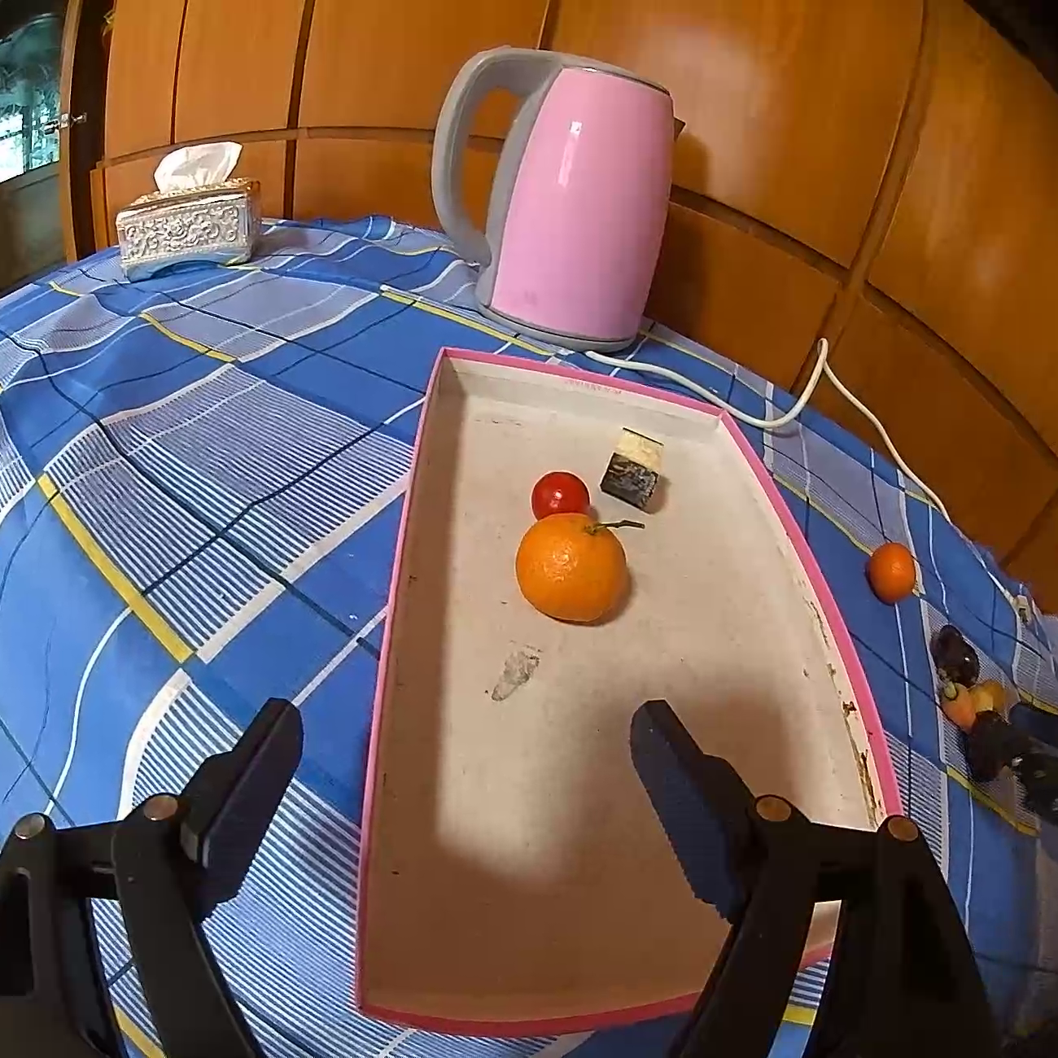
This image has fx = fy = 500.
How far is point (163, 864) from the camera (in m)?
0.05
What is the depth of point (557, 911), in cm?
11.8
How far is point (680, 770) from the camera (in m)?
0.08
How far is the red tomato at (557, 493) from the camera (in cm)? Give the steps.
Physical span ≈ 2.5 cm
Edge pixels: (531, 497), (587, 489)
Apparent span = sqrt((587 - 531)^2 + (497 - 489)^2) = 57 px
Distance = focal length * physical span / apparent span = 500 * 2.5 / 57 = 21.9 cm
